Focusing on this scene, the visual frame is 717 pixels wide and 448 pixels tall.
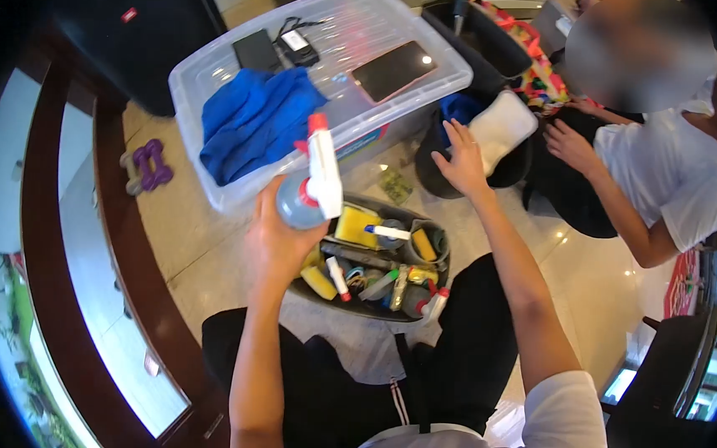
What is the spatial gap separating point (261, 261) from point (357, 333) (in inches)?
17.98

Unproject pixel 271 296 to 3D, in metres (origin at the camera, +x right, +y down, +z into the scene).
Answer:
(-0.102, 0.084, 0.279)

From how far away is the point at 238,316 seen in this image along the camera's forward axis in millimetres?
320

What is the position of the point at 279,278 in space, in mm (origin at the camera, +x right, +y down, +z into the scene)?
(-92, 63, 284)

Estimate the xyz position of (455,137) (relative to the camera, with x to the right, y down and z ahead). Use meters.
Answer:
(0.175, -0.159, 0.424)

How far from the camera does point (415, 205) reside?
70.2cm

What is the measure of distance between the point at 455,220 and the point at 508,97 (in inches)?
14.99

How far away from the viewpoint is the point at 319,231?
310 millimetres

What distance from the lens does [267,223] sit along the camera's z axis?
0.937ft

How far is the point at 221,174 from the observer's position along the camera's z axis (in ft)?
1.134

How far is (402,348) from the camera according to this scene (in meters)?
0.497

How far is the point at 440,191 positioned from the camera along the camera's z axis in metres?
0.702

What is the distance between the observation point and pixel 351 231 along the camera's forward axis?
56.2 cm

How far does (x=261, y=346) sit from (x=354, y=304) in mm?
311

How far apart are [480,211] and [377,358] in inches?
19.41

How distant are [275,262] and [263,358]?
0.120 m

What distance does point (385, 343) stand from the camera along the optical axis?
0.651 metres
